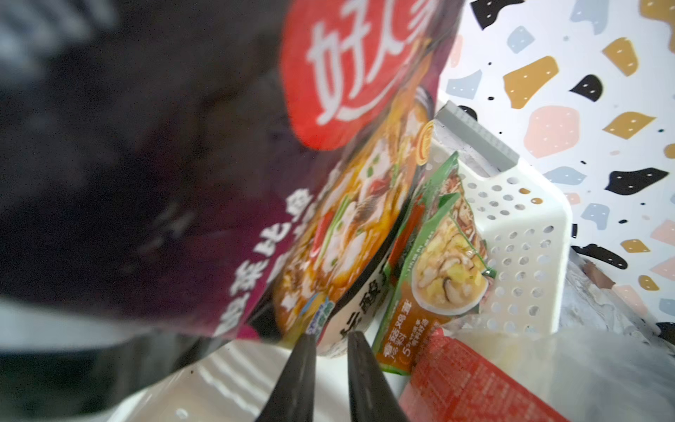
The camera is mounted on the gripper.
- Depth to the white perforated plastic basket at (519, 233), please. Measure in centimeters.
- 23.6 cm
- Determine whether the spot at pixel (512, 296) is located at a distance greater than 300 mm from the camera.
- No
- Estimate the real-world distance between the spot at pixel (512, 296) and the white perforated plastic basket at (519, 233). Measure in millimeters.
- 64 mm
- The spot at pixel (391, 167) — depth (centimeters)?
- 12.0 cm
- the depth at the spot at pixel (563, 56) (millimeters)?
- 233 mm
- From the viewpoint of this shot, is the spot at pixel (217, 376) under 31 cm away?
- Yes
